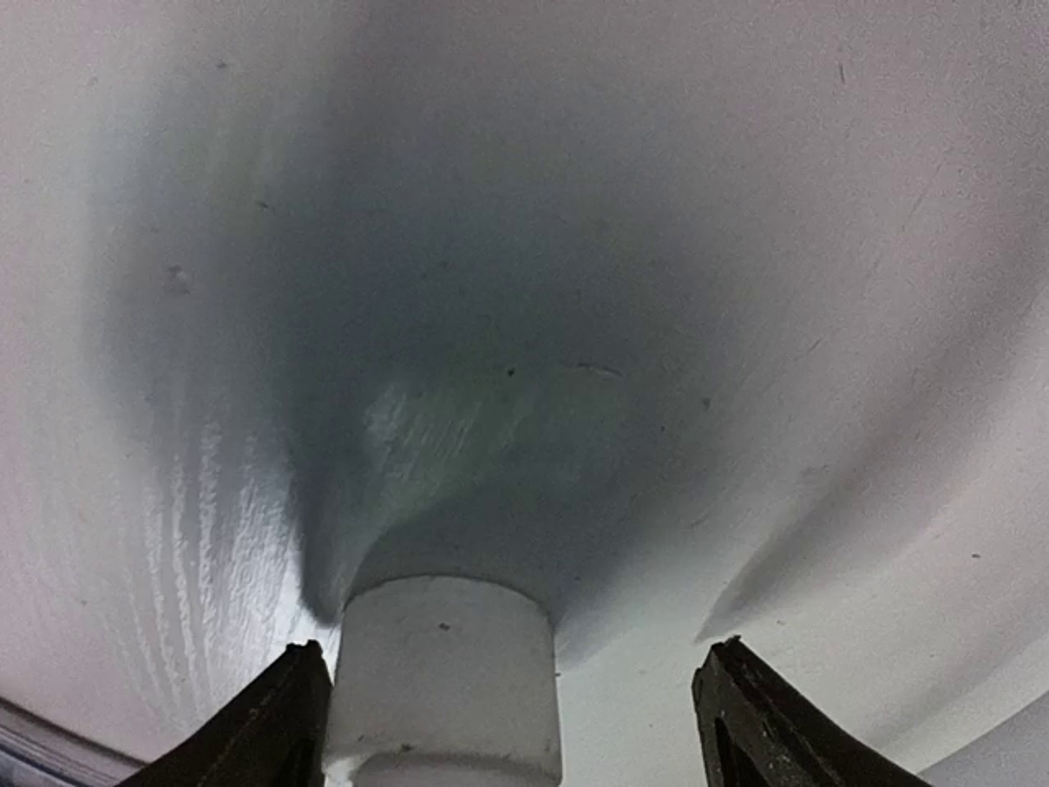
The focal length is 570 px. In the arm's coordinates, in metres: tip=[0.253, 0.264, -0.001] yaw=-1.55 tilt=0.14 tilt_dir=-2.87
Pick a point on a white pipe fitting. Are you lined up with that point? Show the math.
White pipe fitting: at (445, 679)
Where the gripper would land: (523, 644)
Offset right in the image ≈ -0.012 m
Offset up in the image ≈ 0.023 m, ignoring height (the point only appears below the landing spot because of the viewpoint)
Image right, in the arm's axes = (cos(yaw), sin(yaw)) = (cos(-1.55), sin(-1.55)) = (0.021, -1.000)
Image up, in the arm's axes = (-sin(yaw), cos(yaw)) = (1.000, 0.021)
Move = offset right · image right + offset up · image up = -0.012 · (0.021, -1.000) + 0.023 · (1.000, 0.021) = (0.023, 0.012) m
Goal = tip + move = (0.253, 0.264) + (0.023, 0.012) = (0.276, 0.276) m
Distance to move = √(0.023² + 0.012²) = 0.026 m
Lined up (within 0.02 m)? 0.026 ≥ 0.02, so no
